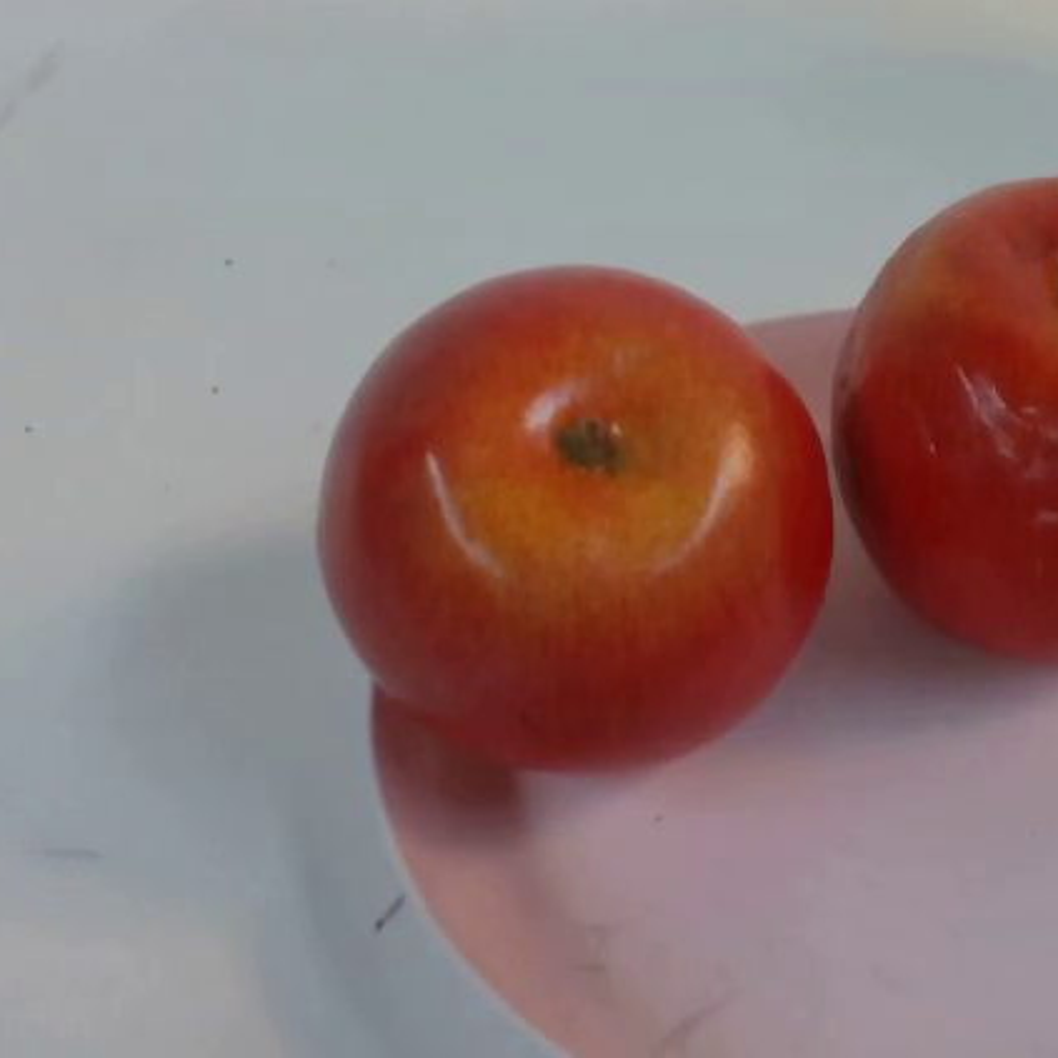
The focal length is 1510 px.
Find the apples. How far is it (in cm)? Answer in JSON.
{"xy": [576, 513], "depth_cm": 16.7}
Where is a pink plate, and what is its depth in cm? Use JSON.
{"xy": [946, 861], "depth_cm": 20.9}
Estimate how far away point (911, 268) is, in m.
0.20
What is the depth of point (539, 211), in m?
0.30
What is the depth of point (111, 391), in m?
0.27
